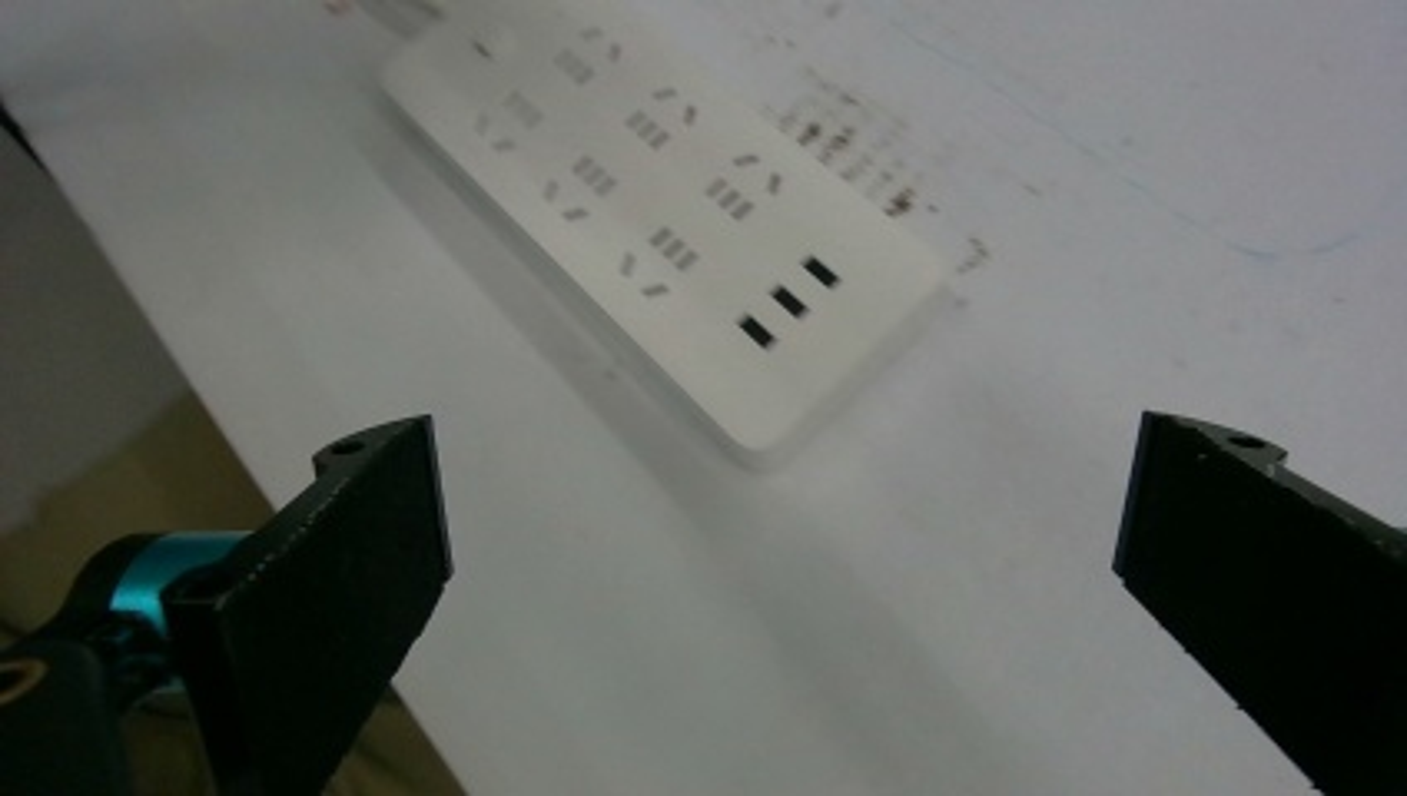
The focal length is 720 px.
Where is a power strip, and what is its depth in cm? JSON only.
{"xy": [754, 273], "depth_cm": 22.8}
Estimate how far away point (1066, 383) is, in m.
0.233
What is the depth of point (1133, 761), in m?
0.198
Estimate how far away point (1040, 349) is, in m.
0.237
